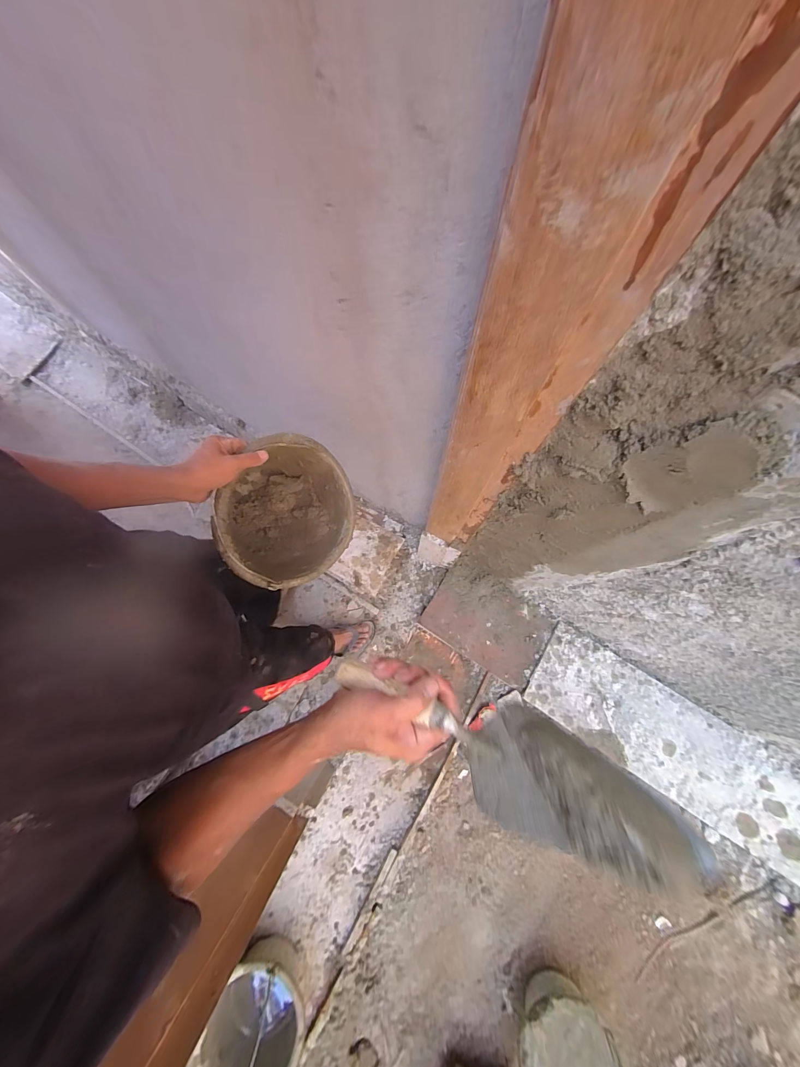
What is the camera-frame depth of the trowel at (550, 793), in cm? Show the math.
Edge pixels: (351, 660), (697, 896)
Physical size across the view ≈ 36.4 cm
Size in pixels = √((697 - 351)² + (896 - 660)²) = 419 px
Focal length ≈ 340 px
Distance = focal length · physical size / size in pixels = 340 · 36.4 / 419 = 29.5 cm
